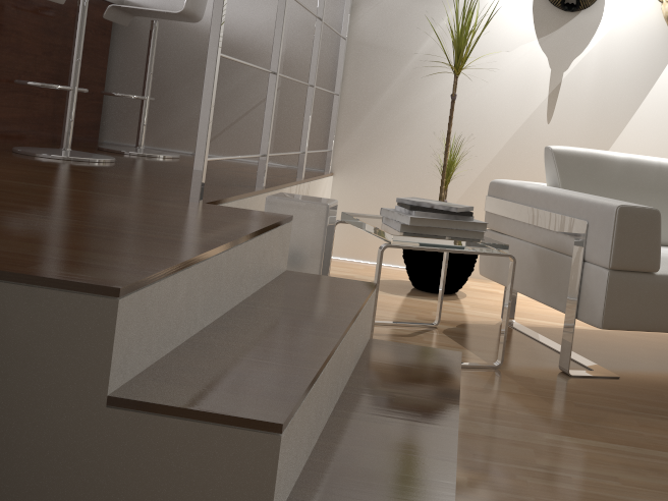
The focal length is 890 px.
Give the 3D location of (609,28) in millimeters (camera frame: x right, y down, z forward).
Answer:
(1415, -1137, 4423)

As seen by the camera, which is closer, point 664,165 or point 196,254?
point 196,254

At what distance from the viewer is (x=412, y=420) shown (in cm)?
182

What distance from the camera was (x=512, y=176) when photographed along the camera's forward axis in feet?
15.1

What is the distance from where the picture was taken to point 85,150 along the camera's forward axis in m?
4.09

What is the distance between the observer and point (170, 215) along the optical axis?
6.99 feet

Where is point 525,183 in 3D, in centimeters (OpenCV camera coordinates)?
(72, -25, 331)

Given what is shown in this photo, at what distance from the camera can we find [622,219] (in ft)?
8.87

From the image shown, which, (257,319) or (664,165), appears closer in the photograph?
(257,319)

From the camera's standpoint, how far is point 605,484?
79.4 inches

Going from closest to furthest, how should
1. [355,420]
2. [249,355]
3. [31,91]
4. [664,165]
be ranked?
[249,355] → [355,420] → [664,165] → [31,91]

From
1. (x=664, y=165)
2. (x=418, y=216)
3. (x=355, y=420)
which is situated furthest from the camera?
(x=664, y=165)

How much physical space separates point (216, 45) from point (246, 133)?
2.36 m

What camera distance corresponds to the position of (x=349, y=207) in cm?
474

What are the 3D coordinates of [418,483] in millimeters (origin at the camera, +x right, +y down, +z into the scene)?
(138, 375, 1507)

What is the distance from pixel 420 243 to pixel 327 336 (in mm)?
1033

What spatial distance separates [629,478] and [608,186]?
157 cm

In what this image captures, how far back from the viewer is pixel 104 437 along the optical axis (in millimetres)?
1298

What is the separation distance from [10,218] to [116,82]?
3.23m

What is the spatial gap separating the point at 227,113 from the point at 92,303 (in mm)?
3607

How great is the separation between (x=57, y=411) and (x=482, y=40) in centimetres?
367

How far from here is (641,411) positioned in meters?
2.60

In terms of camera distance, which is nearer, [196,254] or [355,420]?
[196,254]
